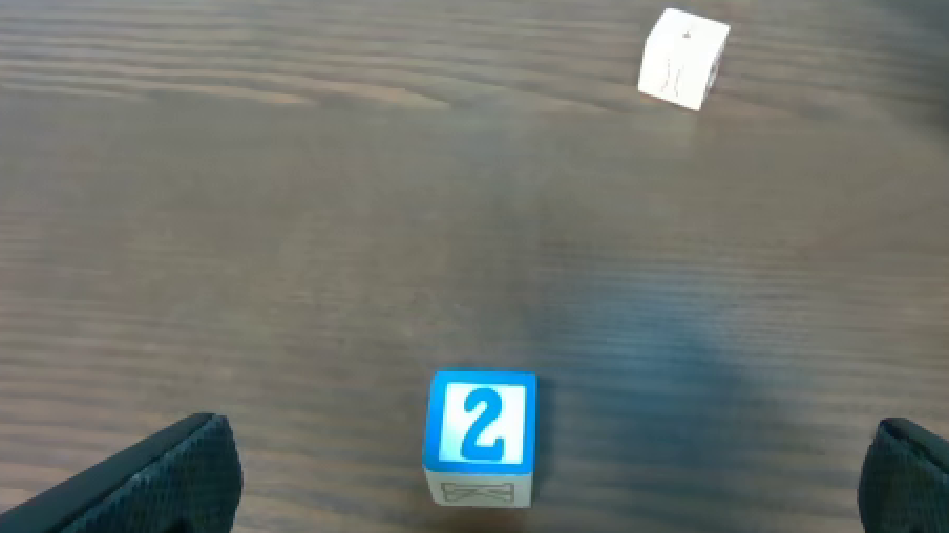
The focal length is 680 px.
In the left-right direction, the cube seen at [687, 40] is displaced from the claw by 2.5 inches right.
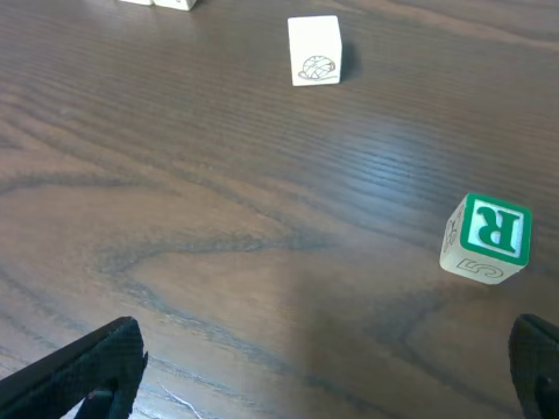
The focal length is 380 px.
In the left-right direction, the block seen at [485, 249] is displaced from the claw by 2.8 inches right.
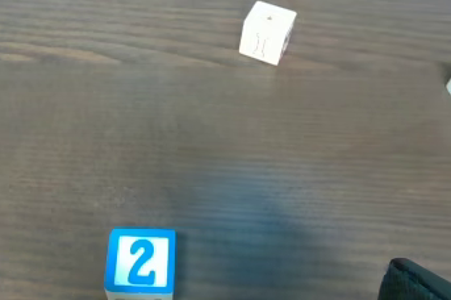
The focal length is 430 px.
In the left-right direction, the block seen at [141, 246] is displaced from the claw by 0.7 inches left.
